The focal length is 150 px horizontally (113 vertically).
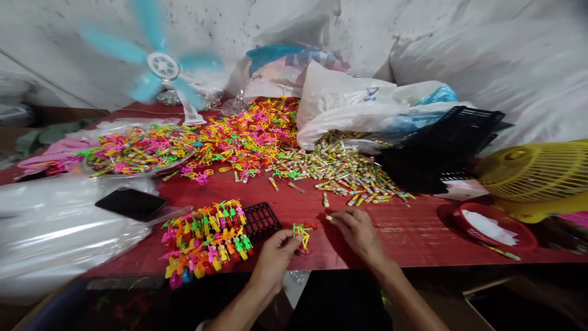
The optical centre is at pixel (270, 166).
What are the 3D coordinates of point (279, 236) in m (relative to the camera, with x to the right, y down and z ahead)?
(0.018, 0.190, 0.298)

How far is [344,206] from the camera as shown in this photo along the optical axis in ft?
1.396

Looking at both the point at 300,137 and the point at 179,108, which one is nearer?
the point at 300,137

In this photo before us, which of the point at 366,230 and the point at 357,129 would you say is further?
the point at 357,129

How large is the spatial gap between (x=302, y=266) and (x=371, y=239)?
0.165 meters

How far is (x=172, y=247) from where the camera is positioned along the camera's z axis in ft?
0.907

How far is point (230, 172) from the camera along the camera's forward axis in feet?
1.633

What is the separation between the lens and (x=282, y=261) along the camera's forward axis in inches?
9.58

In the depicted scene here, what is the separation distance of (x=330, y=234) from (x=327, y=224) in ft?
0.105

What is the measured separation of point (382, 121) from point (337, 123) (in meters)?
0.122

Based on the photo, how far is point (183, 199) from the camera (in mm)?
419

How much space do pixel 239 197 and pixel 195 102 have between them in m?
0.653

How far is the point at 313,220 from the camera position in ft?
1.283

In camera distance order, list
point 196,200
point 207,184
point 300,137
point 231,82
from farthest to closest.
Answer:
point 231,82 → point 300,137 → point 207,184 → point 196,200

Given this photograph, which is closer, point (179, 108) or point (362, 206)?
point (362, 206)

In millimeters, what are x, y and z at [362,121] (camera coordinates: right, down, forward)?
(261, -168, 415)

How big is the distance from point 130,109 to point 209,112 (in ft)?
1.358

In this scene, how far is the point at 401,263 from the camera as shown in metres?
0.331

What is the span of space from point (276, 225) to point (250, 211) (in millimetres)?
84

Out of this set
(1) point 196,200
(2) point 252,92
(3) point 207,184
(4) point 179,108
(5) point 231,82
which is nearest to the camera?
(1) point 196,200

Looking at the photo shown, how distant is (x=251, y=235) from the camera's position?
351 millimetres

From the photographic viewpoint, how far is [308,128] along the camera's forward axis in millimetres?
473

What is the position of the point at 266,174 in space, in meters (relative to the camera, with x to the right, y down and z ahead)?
(-0.016, 0.039, 0.502)
